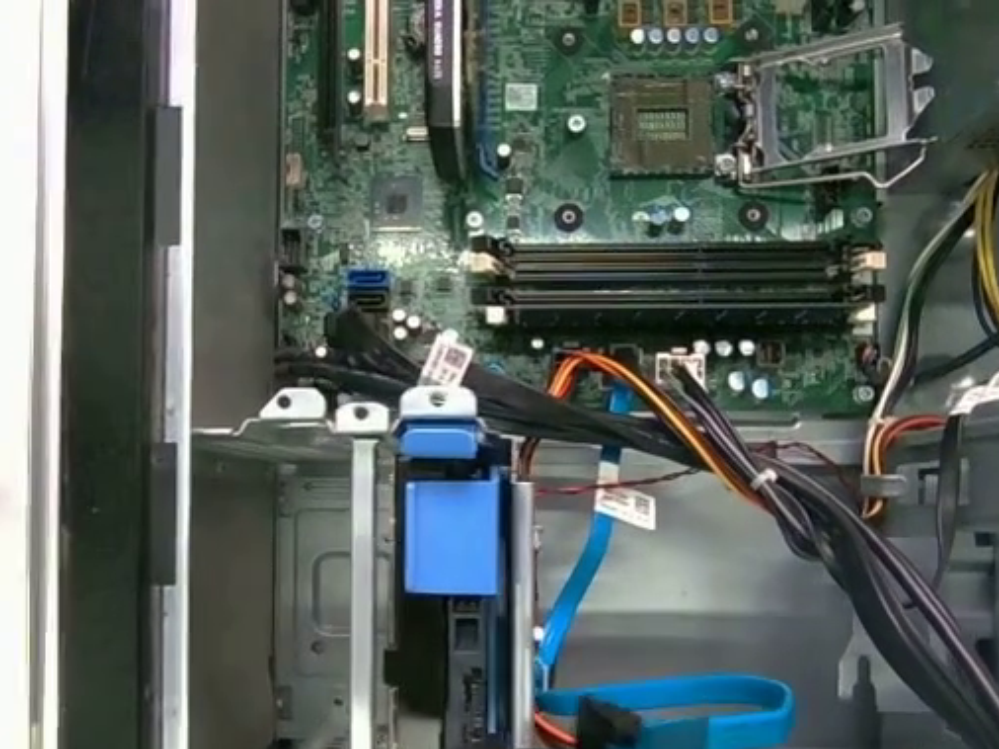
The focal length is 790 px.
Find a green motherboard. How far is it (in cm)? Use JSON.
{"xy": [599, 117], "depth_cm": 32.3}
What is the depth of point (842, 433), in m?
0.323
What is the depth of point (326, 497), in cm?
33.7
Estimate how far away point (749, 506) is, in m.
0.334
